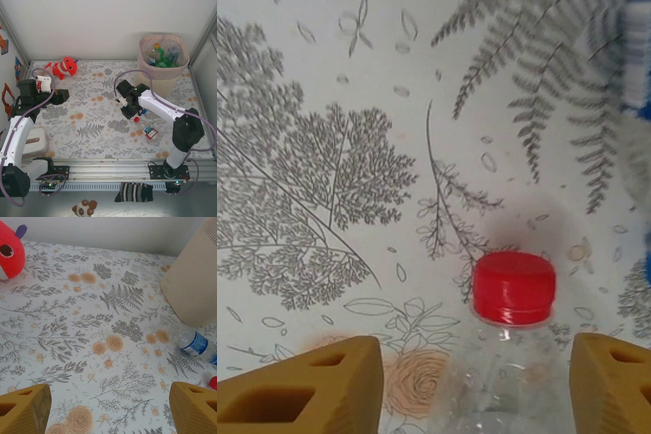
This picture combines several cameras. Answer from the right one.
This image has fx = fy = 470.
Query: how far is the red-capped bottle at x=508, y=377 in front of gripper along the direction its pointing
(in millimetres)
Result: About 87 mm along the axis.
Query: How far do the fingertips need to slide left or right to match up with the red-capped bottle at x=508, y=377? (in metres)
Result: Something like 0.016 m right.
